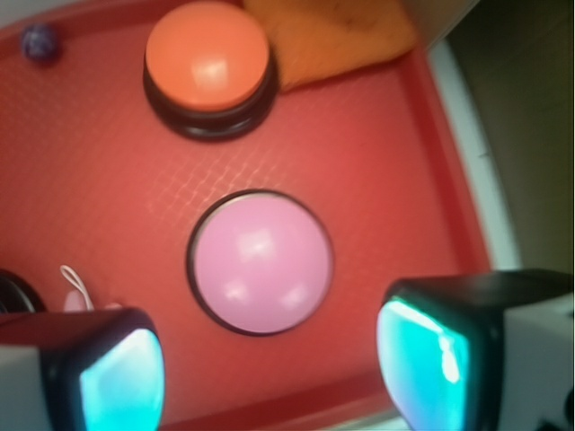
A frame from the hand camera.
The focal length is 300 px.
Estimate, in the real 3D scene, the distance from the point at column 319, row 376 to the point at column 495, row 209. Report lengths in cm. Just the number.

18.1

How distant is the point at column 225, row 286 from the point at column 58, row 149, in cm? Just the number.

14.1

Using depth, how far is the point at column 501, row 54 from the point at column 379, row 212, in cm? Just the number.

14.2

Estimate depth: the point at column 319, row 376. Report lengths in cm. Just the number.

18.2

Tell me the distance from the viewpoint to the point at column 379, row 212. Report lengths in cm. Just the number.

19.7

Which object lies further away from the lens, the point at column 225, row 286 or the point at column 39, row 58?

point at column 39, row 58

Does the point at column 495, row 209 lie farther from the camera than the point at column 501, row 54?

yes

